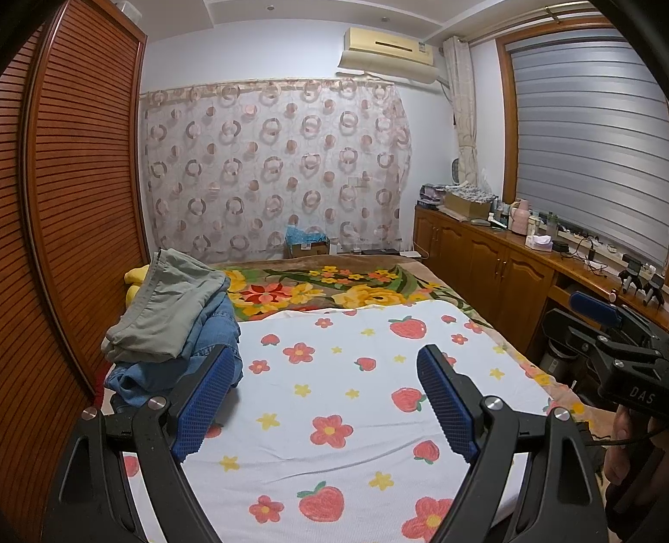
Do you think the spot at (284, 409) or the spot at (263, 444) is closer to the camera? The spot at (263, 444)
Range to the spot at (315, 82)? 1.75 m
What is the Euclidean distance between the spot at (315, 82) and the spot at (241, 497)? 2.35 m
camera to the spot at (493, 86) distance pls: 1.49 m
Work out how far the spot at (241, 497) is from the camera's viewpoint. 0.19 m
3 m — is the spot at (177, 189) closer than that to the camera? Yes
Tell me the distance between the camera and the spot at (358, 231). 2.26 m
